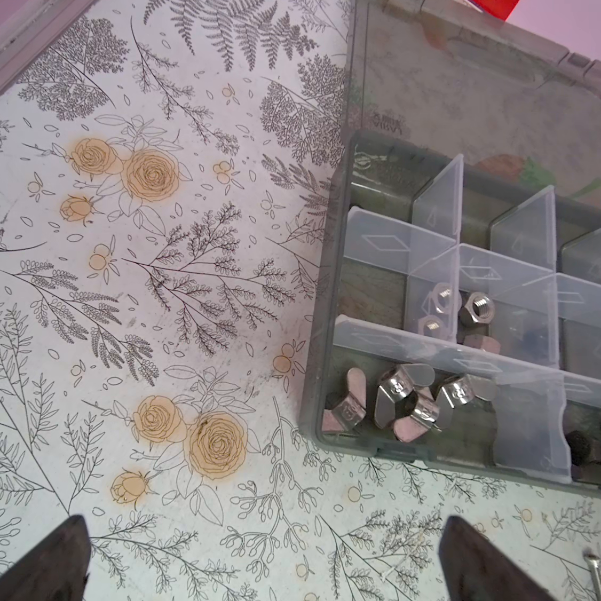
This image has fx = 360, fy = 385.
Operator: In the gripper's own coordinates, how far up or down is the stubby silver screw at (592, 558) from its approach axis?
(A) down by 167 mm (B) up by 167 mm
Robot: A
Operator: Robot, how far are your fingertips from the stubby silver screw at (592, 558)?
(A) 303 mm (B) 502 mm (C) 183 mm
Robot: A
